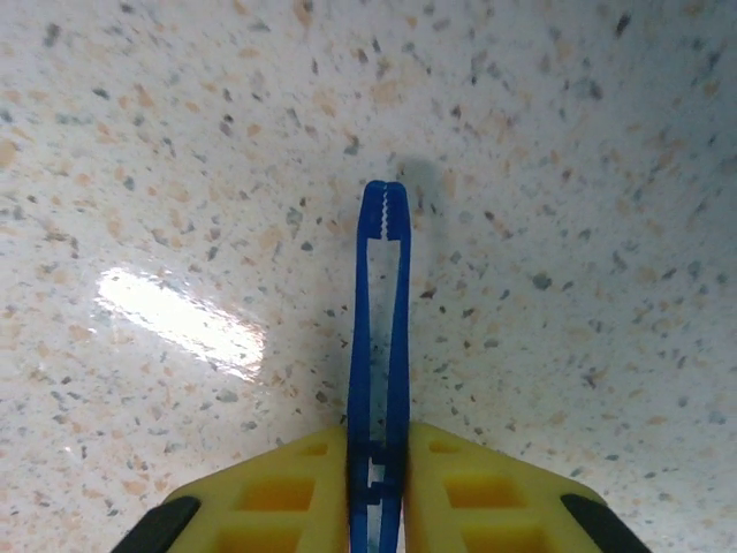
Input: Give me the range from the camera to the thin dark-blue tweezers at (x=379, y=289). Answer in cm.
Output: 9.1 centimeters
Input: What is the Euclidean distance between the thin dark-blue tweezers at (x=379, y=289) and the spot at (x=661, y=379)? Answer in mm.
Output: 62 millimeters
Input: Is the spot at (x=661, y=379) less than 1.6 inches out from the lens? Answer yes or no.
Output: no
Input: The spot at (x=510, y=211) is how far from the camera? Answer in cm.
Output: 8.7 centimeters
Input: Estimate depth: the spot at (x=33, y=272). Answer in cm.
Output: 9.2 centimeters
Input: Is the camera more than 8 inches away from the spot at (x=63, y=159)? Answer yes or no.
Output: no
